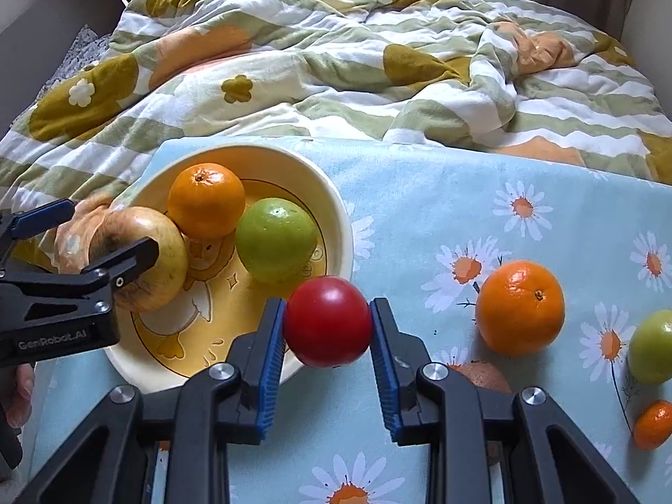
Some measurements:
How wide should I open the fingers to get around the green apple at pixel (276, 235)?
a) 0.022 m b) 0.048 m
b
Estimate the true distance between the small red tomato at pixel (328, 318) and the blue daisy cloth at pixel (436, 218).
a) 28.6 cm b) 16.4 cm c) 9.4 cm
b
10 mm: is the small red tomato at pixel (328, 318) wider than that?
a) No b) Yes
b
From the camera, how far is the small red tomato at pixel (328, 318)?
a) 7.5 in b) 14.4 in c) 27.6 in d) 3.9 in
d
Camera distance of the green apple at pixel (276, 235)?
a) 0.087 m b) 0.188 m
b
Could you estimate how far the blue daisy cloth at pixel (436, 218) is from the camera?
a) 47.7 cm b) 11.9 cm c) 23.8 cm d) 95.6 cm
c
